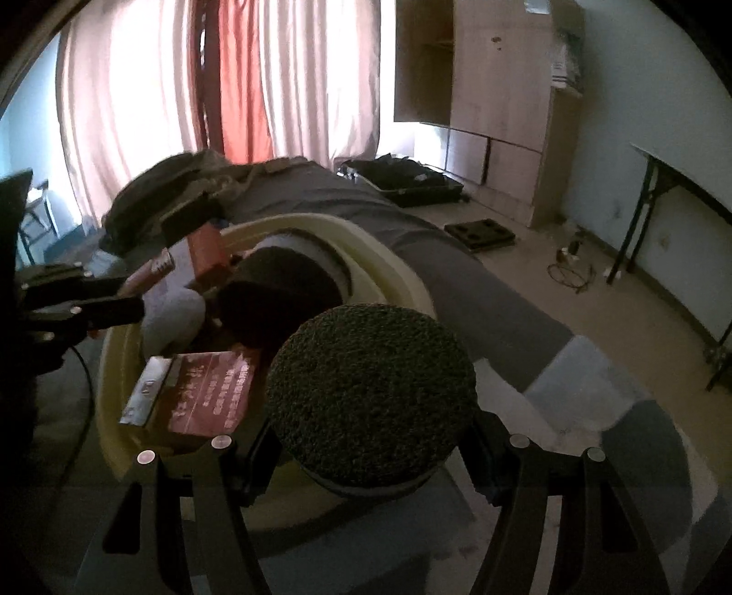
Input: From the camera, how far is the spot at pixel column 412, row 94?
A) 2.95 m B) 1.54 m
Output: B
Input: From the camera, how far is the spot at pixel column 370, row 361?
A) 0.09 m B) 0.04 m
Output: A
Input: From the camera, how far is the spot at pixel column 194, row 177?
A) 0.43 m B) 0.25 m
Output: A
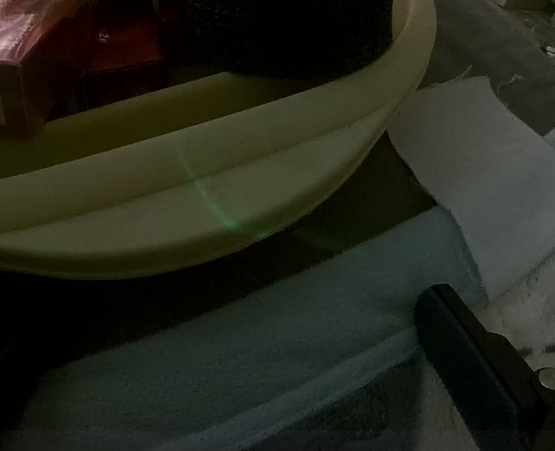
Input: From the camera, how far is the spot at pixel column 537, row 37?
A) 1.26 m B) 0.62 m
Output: A
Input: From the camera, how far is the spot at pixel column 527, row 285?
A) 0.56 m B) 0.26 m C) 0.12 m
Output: C
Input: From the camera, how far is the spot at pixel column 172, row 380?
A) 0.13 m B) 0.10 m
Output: B
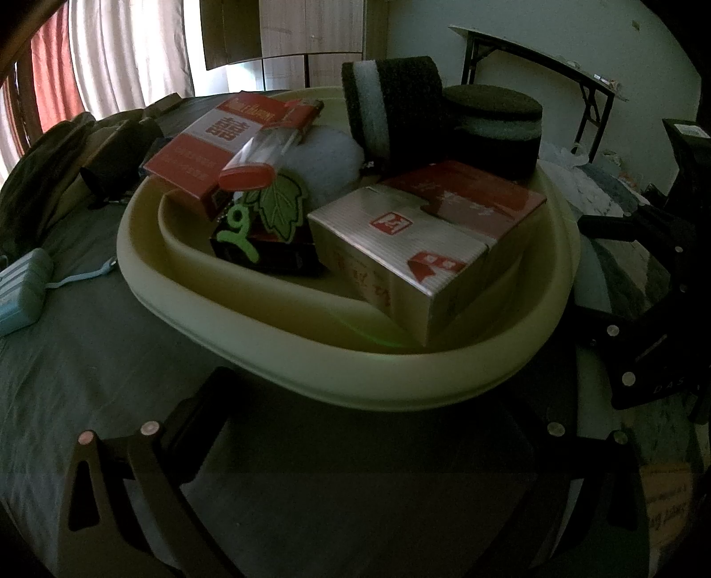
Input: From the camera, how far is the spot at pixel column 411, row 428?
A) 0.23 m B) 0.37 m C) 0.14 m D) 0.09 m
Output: D
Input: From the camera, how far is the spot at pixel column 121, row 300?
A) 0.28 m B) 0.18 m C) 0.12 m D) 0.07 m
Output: C
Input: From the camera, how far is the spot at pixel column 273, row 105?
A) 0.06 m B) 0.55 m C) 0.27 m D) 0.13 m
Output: D
